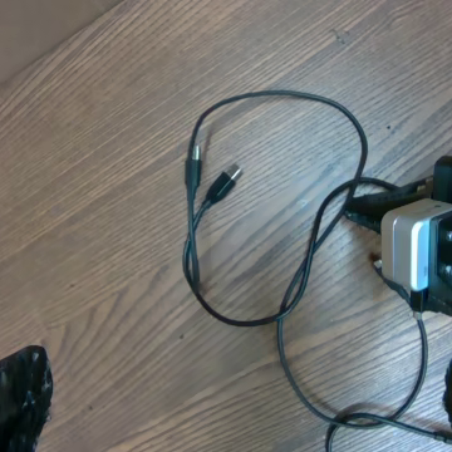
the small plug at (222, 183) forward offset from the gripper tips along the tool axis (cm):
28.4
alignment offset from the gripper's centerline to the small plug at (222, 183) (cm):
left 2.8, then down 5.8
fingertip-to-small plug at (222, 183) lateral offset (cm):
left 2.8
